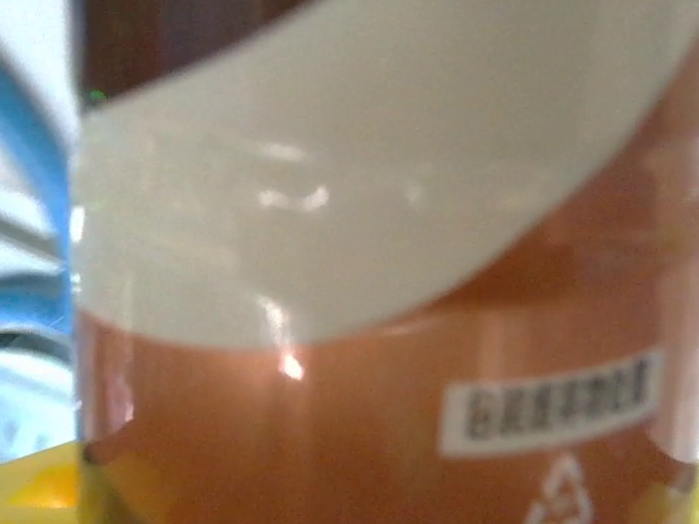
Which of the two, the surface at column 468, row 43 or the surface at column 632, row 284, is further from the camera?

surface at column 632, row 284

How far from the camera would you say the surface at column 531, row 6 is, in cm? Leave out the unit.

8.1

Which of the surface at column 675, row 134 and the surface at column 8, row 203 is the camera farther from?

surface at column 8, row 203

I'm checking: the surface at column 12, row 185 further than 5.2 centimeters from the camera? Yes or no?

yes

